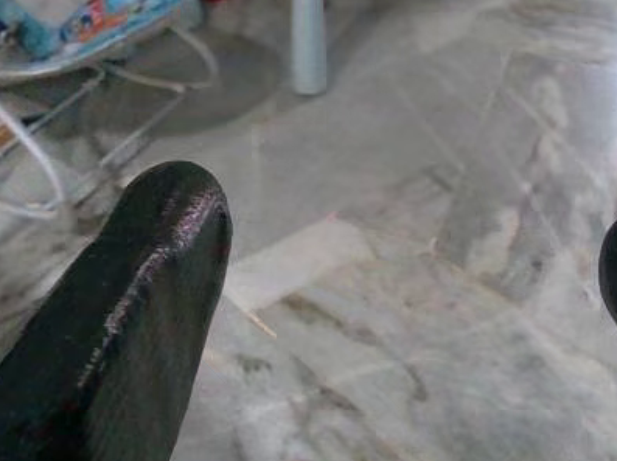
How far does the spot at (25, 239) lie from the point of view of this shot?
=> 114.3 centimetres
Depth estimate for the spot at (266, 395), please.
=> 94.7 centimetres
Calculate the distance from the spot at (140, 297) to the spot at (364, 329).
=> 95.4 centimetres
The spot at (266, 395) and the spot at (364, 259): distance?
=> 28.5 centimetres
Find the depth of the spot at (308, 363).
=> 97.4 centimetres
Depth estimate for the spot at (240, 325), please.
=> 102.1 centimetres
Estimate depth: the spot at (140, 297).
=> 7.0 centimetres
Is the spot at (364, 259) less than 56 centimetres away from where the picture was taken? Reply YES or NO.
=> NO
